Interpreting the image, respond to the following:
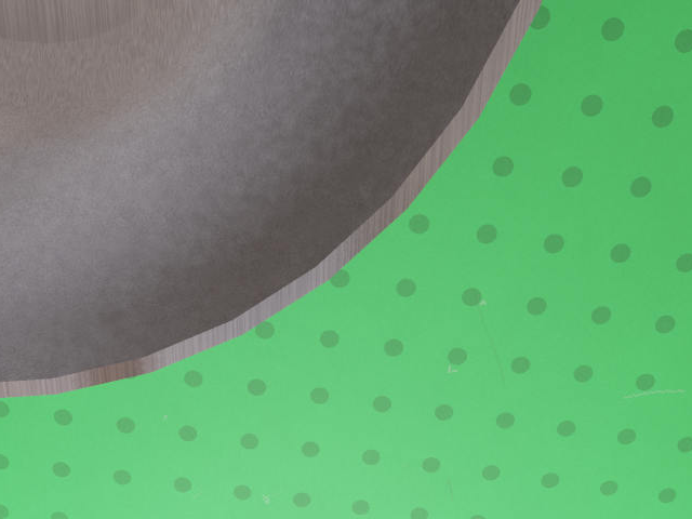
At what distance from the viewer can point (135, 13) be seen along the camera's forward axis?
147mm

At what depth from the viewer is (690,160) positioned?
16.6 centimetres

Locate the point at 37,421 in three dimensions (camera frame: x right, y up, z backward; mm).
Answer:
(-83, -43, -183)

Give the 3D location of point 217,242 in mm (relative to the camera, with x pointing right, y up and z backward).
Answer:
(-24, 3, -127)

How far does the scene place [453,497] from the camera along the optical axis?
19.5cm

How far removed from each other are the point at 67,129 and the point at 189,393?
74 mm

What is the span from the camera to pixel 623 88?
16.0 cm

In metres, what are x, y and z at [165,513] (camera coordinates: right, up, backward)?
(-0.051, -0.071, -0.194)

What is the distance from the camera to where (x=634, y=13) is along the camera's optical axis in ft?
0.51

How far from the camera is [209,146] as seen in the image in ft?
0.46

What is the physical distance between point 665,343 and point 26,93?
0.543 feet

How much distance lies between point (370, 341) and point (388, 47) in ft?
0.27

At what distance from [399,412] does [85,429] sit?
8.4 cm

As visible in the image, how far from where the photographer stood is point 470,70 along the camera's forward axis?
102mm

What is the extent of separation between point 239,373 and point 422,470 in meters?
0.06

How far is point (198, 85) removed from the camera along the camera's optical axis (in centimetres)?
14.5

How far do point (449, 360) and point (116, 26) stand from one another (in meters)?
0.11

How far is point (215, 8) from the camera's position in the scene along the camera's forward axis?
0.14m
